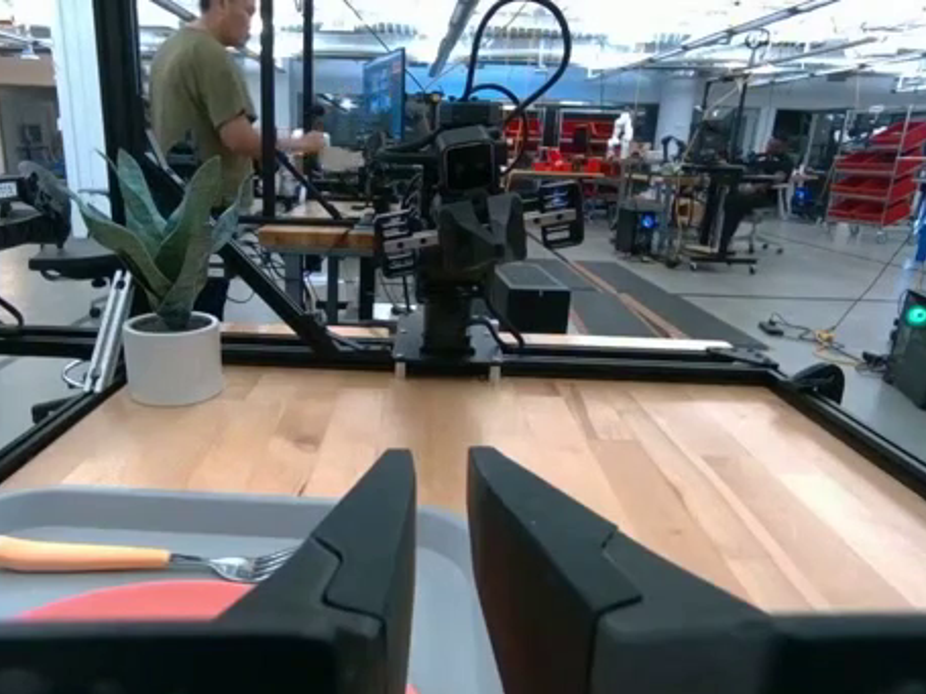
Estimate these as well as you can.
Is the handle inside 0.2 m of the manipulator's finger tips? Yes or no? no
